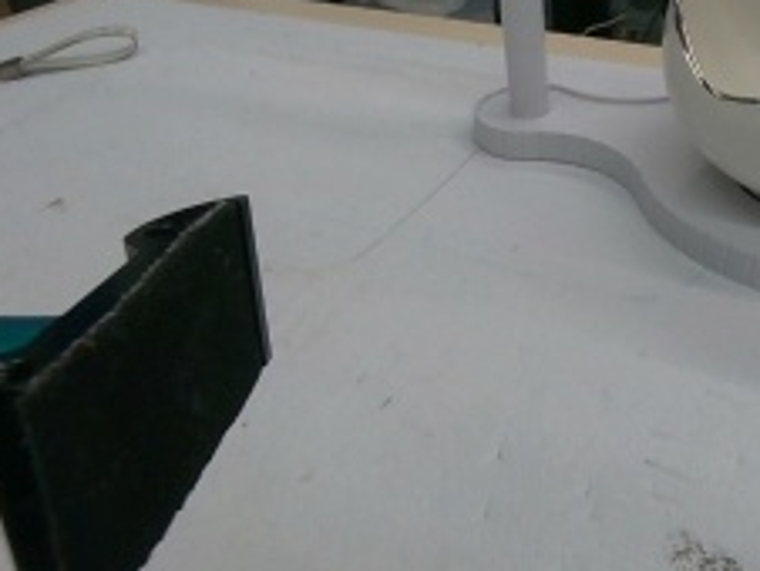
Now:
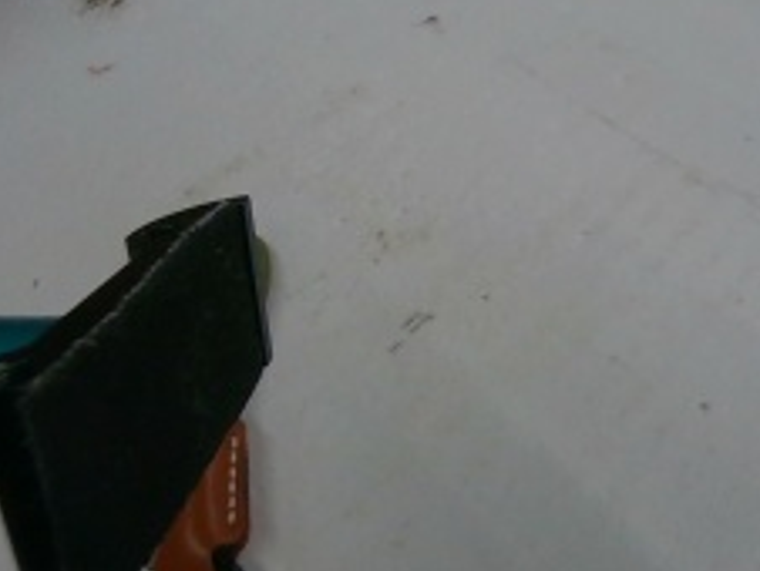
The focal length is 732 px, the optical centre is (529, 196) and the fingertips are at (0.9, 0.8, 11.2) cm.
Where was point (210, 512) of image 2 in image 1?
out of view
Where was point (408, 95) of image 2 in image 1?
[22, 261]
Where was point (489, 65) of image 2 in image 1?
[103, 225]
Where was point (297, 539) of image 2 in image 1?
out of view
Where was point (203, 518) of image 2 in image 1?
out of view
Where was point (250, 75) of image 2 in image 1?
out of view
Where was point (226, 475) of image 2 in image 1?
out of view
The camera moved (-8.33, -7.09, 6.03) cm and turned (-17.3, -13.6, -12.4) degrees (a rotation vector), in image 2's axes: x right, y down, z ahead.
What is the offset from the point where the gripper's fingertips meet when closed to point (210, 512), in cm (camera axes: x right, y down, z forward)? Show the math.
Match in image 1: out of view, so can't triangulate
Estimated depth ≈ 16.4 cm
Right of the camera = (x - centre x) · depth / focal length = (210 - 529) · 16.4 / 732 = -7.1 cm
Down from the camera = (y - centre y) · depth / focal length = (512 - 196) · 16.4 / 732 = 7.1 cm
From the fingertips = (right, down, depth) - fingertips = (-7.1, 7.1, 16.4) - (0.9, 0.8, 11.2) = (-8.0, 6.3, 5.2) cm
Is that point where the fingertips would close? no
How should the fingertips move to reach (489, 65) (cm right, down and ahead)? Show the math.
Match in image 1: (103, 225)
Lens distortion: small
Corrected for the turn = (103, 225) rotated by (17.3, 13.6, 12.4) degrees = (323, -62)
Shift in x = 323 - 489 = -166 px
Pixels from centre = 323 - 529 = -206 px
Depth = (focal length · move right - pixels from centre · move ahead) / shift = (732 · (-8.33) - (-206) · 6.03) / (-166) = (-6097.56 - (-1242.18)) / (-166) = -4855.38 / (-166) = 29.2 cm
Right of the camera = (x - centre x) · depth / focal length = (489 - 529) · 29.2 / 732 = -1.6 cm
Down from the camera = (y - centre y) · depth / focal length = (65 - 196) · 29.2 / 732 = -5.2 cm
From the fingertips = (right, down, depth) - fingertips = (-1.6, -5.2, 29.2) - (0.9, 0.8, 11.2) = (-2.5, -6.0, 18.0) cm
Is that point where the fingertips would close? no
